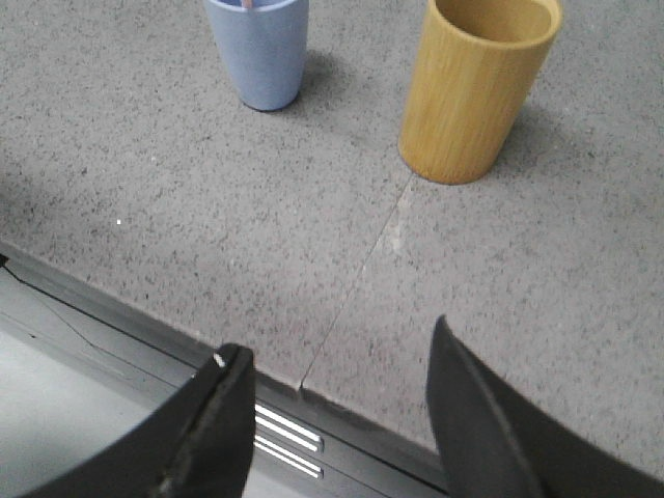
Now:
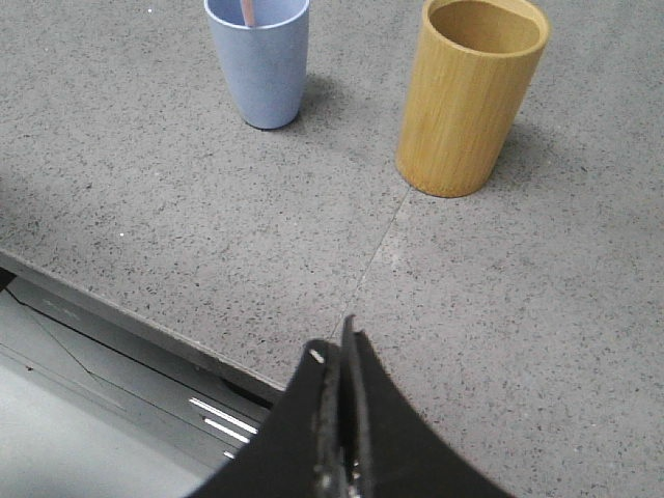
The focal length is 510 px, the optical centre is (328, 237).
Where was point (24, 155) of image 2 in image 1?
[17, 137]
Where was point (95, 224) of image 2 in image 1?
[92, 211]
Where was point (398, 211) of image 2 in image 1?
[400, 198]
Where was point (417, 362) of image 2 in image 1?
[416, 354]
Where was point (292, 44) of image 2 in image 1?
[290, 26]
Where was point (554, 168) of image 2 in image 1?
[561, 153]
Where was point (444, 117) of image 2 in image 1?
[449, 105]
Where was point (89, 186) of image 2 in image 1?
[84, 171]
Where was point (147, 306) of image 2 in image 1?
[146, 296]
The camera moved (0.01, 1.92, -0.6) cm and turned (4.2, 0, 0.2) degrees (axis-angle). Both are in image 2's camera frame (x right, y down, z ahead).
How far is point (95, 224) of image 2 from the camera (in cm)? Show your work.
Match in image 1: (92, 211)
Lens distortion: small
Corrected for the turn = (92, 211) rotated by (-4.2, 0, -0.2) degrees = (92, 249)
Shift in y = 249 - 224 = 25 px
Pixels from centre = 249 - 237 = 12 px
Depth = (focal length * move down - pixels from centre * move ahead) / shift = (510 * 1.92 - 12 * (-0.6)) / 25 = (979.2 - (-7.2)) / 25 = 986.4 / 25 = 39.5 cm
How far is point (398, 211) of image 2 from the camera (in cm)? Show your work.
Match in image 1: (400, 198)
Lens distortion: small
Corrected for the turn = (400, 198) rotated by (-4.2, 0, -0.2) degrees = (400, 235)
Shift in y = 235 - 211 = 24 px
Pixels from centre = 235 - 237 = -2 px
Depth = (focal length * move down - pixels from centre * move ahead) / shift = (510 * 1.92 - (-2) * (-0.6)) / 24 = (979.2 - 1.2) / 24 = 978 / 24 = 40.8 cm
